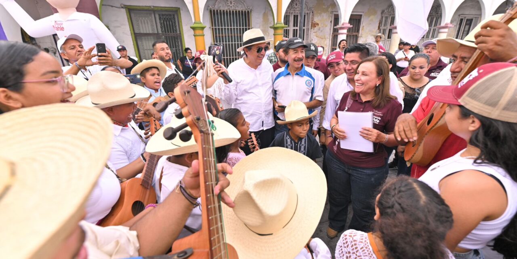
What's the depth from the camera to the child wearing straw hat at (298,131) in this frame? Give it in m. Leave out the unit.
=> 1.9
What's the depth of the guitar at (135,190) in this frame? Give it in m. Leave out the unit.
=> 1.3
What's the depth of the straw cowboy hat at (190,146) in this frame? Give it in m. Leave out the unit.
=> 1.1
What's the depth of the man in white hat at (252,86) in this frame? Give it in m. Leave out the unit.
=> 2.4
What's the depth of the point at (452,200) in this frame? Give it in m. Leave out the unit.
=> 1.0
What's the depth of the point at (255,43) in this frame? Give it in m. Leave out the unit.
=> 2.3
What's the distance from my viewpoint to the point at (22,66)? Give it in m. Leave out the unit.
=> 1.0
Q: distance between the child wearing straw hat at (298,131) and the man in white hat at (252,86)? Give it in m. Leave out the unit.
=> 0.7
